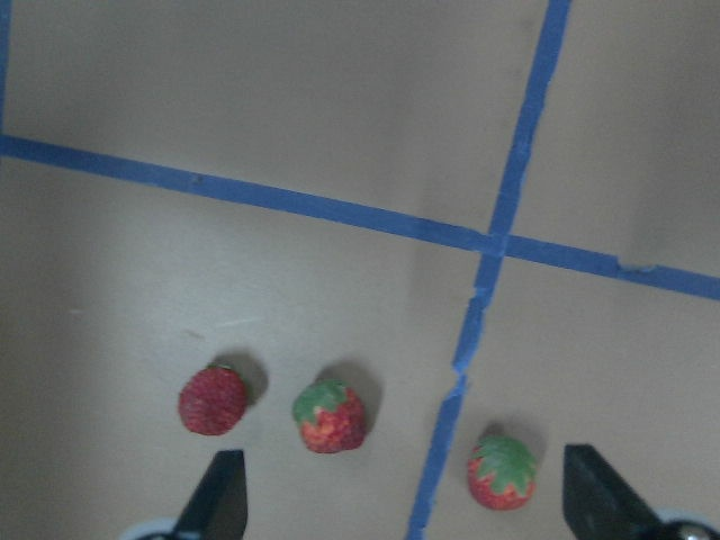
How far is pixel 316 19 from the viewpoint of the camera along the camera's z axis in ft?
0.718

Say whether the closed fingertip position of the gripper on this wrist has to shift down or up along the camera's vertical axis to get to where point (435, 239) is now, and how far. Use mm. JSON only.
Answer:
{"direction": "up", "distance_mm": 72}

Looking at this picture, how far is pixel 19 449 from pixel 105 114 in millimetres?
179

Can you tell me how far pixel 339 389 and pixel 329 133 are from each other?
0.371 feet

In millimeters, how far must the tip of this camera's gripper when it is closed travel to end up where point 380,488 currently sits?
112

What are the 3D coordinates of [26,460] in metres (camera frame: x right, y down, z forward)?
(-0.175, 0.099, 0.272)

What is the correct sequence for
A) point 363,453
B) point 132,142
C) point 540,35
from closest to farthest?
point 540,35 → point 132,142 → point 363,453

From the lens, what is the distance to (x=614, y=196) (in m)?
0.224

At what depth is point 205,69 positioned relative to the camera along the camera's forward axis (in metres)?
0.226

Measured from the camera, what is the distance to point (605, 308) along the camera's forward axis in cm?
23.4

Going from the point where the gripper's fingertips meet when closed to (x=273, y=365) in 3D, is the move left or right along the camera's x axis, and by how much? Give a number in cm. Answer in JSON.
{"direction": "left", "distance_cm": 5.4}

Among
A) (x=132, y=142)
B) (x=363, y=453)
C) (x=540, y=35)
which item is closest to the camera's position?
(x=540, y=35)

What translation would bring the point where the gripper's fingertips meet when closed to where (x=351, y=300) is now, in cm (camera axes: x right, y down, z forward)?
(-1.7, -4.4, 8.1)

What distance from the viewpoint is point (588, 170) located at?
0.223 meters

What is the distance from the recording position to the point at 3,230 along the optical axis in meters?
0.247

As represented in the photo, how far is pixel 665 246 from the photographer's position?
22.7cm

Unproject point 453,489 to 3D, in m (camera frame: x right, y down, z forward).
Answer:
(0.045, 0.108, 0.258)

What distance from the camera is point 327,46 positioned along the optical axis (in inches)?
8.69

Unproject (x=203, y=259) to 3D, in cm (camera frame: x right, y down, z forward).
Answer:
(-7.4, -0.6, 24.3)

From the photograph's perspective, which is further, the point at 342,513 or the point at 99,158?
the point at 342,513

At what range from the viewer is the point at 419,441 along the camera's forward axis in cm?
25.4

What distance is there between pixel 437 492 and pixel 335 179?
16.0 centimetres

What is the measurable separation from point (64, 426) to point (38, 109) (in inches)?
6.13

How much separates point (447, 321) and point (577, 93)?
0.112 meters

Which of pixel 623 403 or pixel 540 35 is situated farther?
pixel 623 403

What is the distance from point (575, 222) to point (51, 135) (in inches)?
9.36

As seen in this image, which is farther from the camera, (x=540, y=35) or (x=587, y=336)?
(x=587, y=336)
